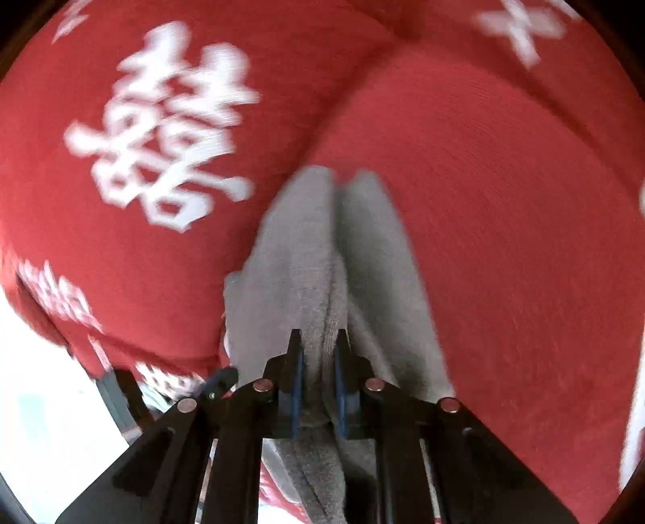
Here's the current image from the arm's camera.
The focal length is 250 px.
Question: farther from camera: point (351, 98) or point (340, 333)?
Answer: point (351, 98)

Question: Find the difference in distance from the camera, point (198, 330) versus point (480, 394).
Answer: 0.368m

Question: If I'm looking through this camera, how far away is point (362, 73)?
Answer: 0.187m

